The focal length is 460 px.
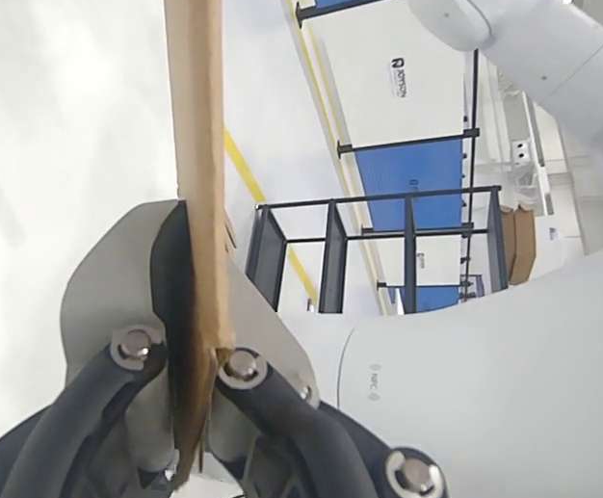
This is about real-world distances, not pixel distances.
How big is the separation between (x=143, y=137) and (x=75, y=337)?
1.295 feet

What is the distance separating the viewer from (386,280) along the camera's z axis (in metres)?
4.943

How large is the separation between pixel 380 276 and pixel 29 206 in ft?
15.250

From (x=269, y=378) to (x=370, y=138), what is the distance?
4102 millimetres

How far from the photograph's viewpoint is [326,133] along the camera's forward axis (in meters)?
3.800

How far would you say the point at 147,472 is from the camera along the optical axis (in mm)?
91

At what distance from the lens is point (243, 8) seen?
236.0 centimetres

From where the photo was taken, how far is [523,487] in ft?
1.336

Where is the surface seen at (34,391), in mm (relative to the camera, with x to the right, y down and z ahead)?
(-185, 102, 293)

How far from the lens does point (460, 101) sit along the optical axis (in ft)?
12.244

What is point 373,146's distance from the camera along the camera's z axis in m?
3.997

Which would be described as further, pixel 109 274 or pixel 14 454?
pixel 109 274

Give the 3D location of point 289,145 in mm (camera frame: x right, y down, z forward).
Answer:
(-76, -647, 2954)

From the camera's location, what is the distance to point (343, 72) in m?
3.622

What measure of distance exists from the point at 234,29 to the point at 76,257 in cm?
220.6

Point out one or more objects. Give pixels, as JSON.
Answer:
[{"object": "cardboard", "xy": [192, 13]}]

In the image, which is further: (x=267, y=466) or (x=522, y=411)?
(x=522, y=411)
